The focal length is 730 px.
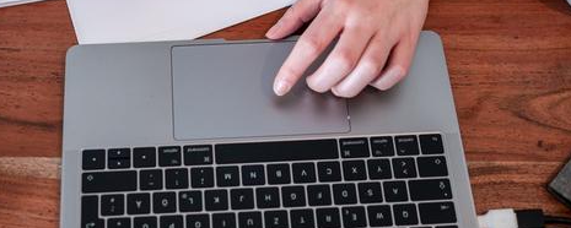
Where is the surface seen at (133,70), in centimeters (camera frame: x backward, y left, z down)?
(-67, 14, -4)

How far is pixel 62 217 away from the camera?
0.61 m

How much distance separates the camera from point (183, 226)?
608 millimetres

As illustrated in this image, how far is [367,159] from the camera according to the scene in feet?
2.14

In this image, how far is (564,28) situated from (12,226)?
0.56 metres

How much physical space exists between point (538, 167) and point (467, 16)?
167 millimetres

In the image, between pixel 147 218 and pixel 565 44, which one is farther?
pixel 565 44

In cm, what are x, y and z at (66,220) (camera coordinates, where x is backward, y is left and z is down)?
(-60, 19, 9)

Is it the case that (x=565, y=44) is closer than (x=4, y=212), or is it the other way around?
(x=4, y=212)

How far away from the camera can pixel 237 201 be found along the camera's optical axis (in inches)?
24.5

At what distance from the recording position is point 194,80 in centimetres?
68

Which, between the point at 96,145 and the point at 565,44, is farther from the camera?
the point at 565,44

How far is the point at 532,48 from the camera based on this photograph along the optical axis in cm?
74

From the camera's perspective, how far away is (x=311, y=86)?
2.20 ft

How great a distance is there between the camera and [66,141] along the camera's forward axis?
636mm

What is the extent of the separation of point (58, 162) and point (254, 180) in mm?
178

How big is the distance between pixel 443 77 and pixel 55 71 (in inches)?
14.5

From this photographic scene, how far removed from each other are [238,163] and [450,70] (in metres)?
0.23

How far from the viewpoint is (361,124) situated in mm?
673

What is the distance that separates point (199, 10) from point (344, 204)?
9.5 inches

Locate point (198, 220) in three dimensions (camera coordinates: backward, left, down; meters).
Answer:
(-0.61, 0.07, 0.09)
